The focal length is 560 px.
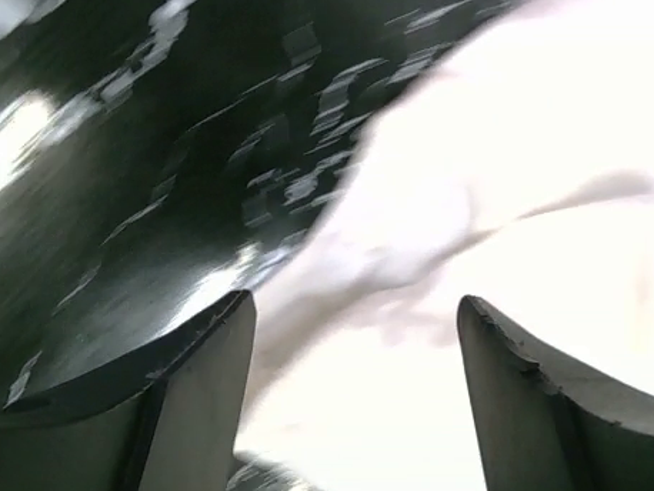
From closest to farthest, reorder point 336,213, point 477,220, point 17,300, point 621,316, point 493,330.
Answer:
point 493,330, point 17,300, point 336,213, point 477,220, point 621,316

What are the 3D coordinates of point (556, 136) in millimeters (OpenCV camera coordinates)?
(127, -60, 299)

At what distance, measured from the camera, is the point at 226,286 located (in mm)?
254

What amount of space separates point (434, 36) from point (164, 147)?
0.138 metres

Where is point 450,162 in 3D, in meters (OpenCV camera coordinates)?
(0.063, -0.043, 0.280)

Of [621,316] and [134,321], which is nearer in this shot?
[134,321]

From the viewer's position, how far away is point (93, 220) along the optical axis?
0.231 metres

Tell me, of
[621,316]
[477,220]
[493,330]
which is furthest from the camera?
[621,316]

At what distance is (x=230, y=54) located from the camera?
0.776 ft

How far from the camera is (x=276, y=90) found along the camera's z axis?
24.6 cm

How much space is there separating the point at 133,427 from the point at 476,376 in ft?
0.261

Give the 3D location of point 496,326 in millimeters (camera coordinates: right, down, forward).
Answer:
(35, 17, 114)

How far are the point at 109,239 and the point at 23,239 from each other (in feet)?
0.102

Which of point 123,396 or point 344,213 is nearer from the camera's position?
point 123,396

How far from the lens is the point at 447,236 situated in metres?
0.286

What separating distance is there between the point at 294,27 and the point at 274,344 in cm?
14.5

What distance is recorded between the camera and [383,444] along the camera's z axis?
0.978 ft

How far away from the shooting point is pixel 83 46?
0.716 ft

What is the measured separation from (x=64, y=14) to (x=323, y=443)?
0.733 ft

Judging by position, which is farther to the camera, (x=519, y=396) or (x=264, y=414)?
(x=264, y=414)

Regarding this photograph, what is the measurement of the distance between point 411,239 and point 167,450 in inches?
8.13

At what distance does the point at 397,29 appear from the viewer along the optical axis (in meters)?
0.259

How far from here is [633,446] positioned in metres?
0.053
